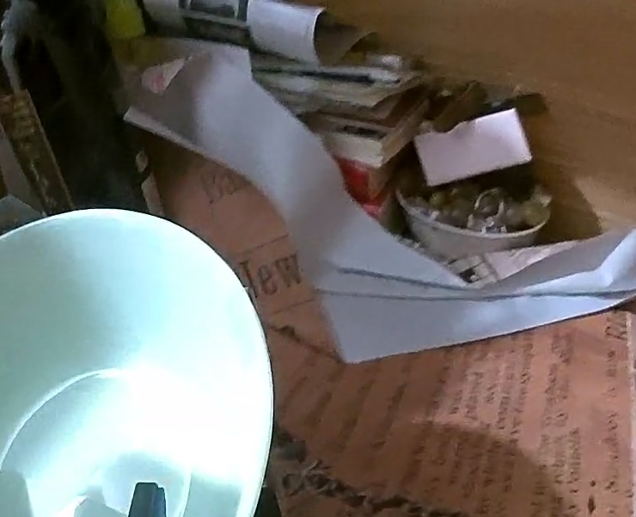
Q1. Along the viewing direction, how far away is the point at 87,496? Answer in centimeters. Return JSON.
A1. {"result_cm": 14.0}

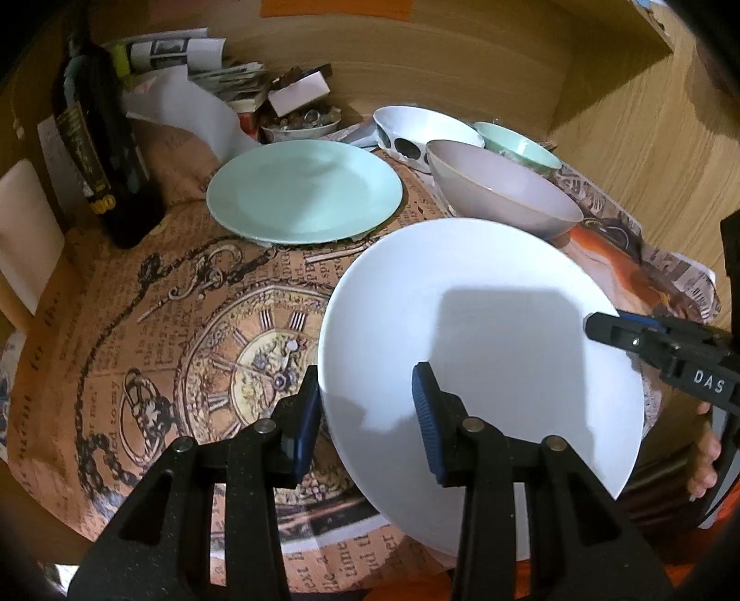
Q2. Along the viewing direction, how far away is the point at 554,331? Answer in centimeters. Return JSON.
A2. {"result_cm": 15.6}

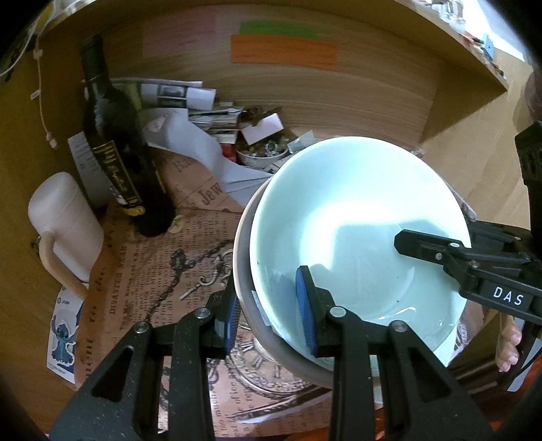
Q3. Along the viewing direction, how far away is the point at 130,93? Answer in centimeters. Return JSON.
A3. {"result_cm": 19.8}

